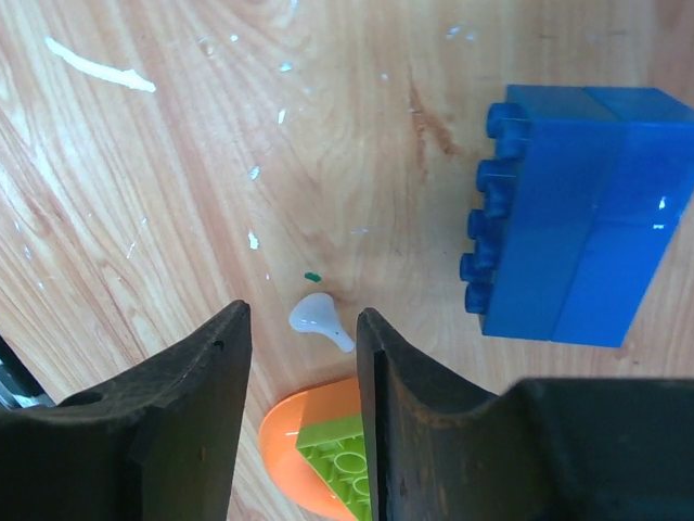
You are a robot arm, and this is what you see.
the white earbud at pixel column 315, row 319 z distance from camera = 17.0cm
the spot at column 280, row 246 z distance from camera = 16.5cm
the spot at column 185, row 47 z distance from camera = 13.0cm
the spot at column 378, row 433 z distance from camera = 8.9cm
